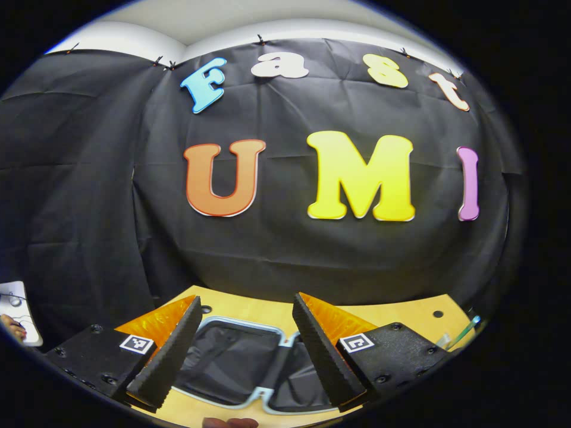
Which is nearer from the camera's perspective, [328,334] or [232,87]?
[328,334]

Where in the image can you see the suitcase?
(241,362)

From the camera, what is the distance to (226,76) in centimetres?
57.9

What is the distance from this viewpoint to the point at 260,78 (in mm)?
557

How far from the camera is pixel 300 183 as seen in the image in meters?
0.559

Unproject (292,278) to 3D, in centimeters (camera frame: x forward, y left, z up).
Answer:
(58.8, -2.9, -23.9)

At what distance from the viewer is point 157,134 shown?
590mm

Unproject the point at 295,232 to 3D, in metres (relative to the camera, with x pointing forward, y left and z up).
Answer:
(0.569, -0.031, -0.064)

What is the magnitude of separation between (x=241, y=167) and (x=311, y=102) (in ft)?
1.168

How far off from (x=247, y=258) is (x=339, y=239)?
30.8 cm

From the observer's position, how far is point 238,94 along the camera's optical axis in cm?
58.0

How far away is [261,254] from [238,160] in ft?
1.189

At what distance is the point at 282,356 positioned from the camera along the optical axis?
28.9 cm

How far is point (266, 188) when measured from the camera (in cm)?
58.1

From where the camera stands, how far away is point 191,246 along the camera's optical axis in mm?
637

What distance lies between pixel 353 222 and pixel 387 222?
11.2 centimetres

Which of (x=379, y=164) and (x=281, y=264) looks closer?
(x=379, y=164)

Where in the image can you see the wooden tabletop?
(407, 312)
